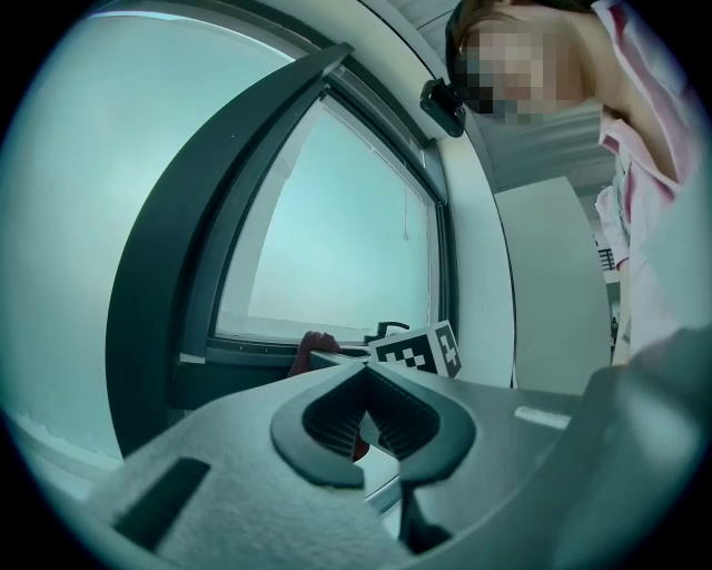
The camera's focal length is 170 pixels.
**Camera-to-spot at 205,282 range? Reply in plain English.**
Roughly 0.163 m from the viewpoint.

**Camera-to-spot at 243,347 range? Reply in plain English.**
Roughly 0.203 m from the viewpoint.

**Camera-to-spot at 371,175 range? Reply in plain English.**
Roughly 0.558 m from the viewpoint.

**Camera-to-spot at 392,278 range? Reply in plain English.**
Roughly 0.567 m from the viewpoint.

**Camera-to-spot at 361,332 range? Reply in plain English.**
Roughly 0.438 m from the viewpoint.

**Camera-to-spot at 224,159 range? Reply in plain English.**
Roughly 0.157 m from the viewpoint.

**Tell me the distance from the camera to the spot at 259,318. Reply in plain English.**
Estimated at 0.278 m.

